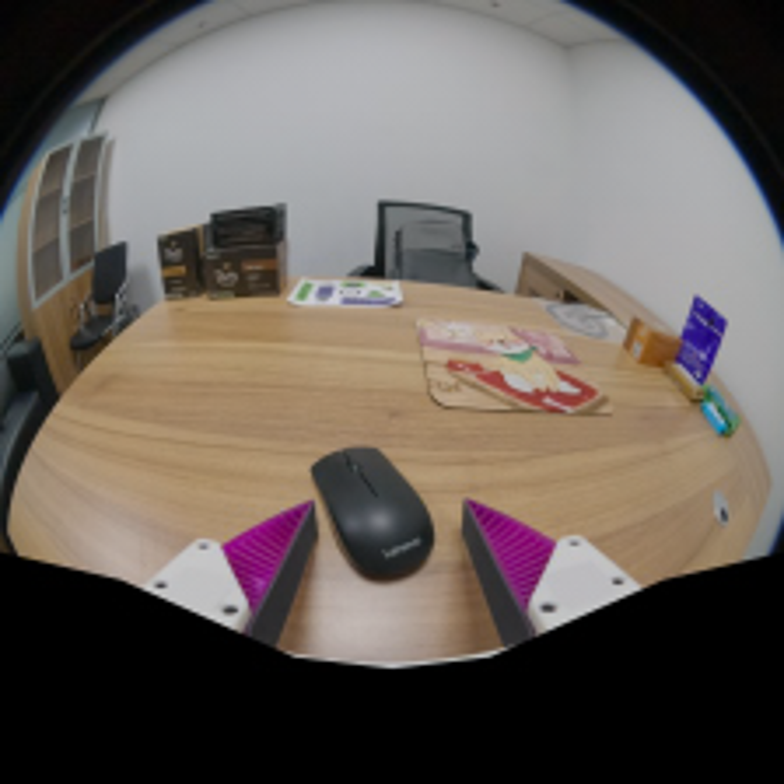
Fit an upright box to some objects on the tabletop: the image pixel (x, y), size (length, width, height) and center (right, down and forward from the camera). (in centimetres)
black computer mouse: [383, 523]; [10.0, 5.4, 3.3]; [-1.5, 7.8, 19.2] cm

